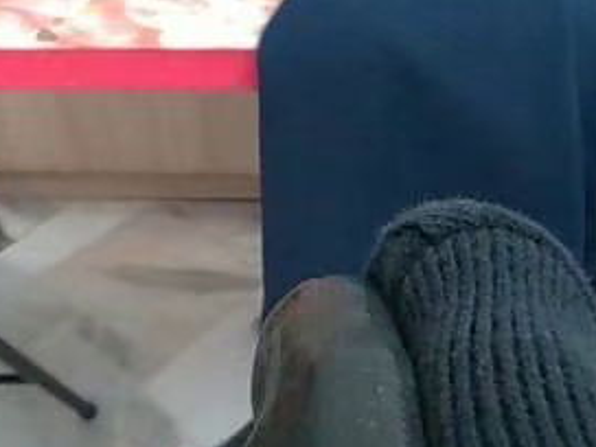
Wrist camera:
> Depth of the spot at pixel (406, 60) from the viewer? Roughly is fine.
32 centimeters
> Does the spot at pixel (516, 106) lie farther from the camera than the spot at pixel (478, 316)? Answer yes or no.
yes
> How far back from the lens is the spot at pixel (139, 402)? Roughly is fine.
121 centimeters
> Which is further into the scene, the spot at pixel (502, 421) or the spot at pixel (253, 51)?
the spot at pixel (253, 51)
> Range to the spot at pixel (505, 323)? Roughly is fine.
7 centimeters
